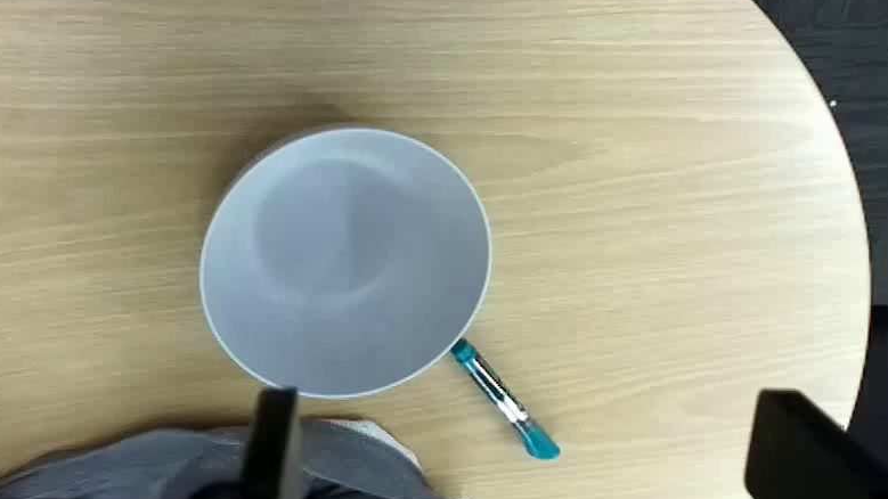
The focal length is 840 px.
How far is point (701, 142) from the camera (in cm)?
55.9
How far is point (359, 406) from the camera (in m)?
0.61
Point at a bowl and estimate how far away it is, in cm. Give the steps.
Location: (344, 252)
Edges: (306, 395), (384, 130)
Size in the image = √((384 − 306)² + (395 − 130)²) = 276 px
Physical size ≈ 16.8 cm
Depth = focal length × physical size ÷ size in the image = 840 × 16.8 ÷ 276 = 51.1 cm
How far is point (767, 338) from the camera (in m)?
0.66
